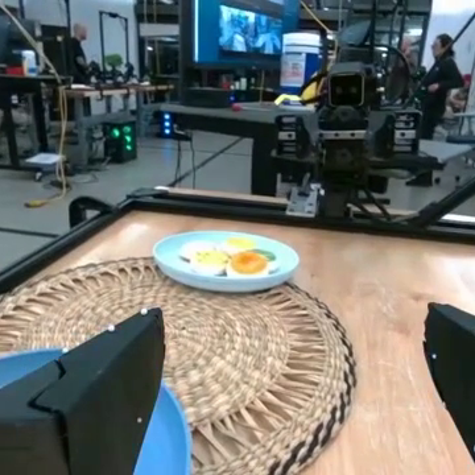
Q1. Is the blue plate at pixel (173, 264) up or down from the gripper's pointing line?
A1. The gripper should go down.

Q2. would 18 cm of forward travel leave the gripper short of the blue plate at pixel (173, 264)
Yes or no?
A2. Yes.

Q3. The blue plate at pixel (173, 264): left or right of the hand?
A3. Left, judging by the image.

